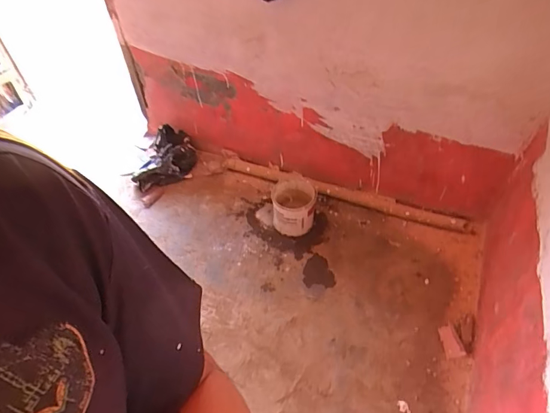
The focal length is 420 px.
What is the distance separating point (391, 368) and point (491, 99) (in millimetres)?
1058

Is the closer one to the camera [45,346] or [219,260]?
[45,346]

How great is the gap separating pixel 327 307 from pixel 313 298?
0.212 ft

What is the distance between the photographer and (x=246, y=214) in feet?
6.39

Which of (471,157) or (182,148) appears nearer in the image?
(471,157)

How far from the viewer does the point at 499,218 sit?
6.010 ft

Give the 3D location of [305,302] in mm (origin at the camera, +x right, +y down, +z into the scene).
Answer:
(123, 389, 1685)

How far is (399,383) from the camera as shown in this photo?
1512 mm

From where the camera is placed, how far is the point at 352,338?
1.66 meters

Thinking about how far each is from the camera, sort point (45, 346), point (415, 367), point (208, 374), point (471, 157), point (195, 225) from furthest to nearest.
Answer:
point (195, 225)
point (471, 157)
point (415, 367)
point (208, 374)
point (45, 346)

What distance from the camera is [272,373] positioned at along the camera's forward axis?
151.0 cm

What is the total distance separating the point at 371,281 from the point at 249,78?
1017 millimetres

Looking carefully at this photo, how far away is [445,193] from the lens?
188.2cm

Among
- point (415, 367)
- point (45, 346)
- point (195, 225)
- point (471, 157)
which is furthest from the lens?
point (195, 225)

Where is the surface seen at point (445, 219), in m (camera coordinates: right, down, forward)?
(0.791, 0.060, 1.900)

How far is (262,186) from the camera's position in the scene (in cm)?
204.5

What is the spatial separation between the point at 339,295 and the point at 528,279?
73.4 centimetres

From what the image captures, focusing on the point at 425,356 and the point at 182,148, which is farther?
the point at 182,148

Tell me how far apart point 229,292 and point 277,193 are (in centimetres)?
51.4

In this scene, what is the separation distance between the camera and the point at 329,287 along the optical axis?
173.3cm

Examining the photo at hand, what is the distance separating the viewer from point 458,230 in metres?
1.86

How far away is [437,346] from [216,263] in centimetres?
94.4

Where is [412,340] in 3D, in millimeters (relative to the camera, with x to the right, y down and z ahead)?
(535, 520, 1597)
